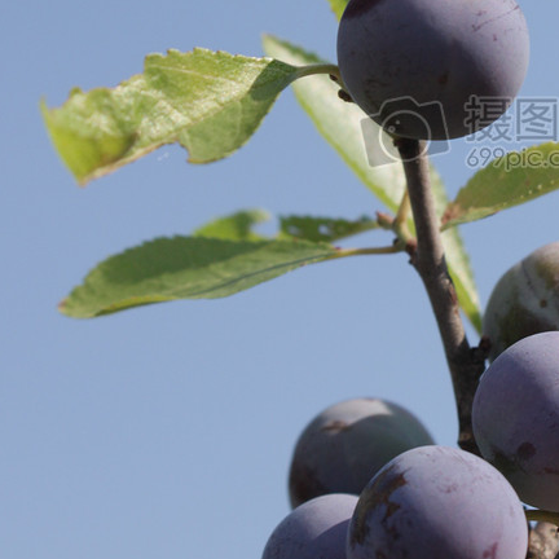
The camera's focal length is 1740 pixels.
1. How far off is the green leaf seen at x=188, y=272 from whoever took this picture?
7.1 inches or so.
2. Longest visible extent of the green leaf seen at x=188, y=272?
1.1 inches.
3. Please tell me the depth of the plum seen at x=432, y=48 as seen from the camera.
The camera is 6.2 inches from the plum seen at x=432, y=48.
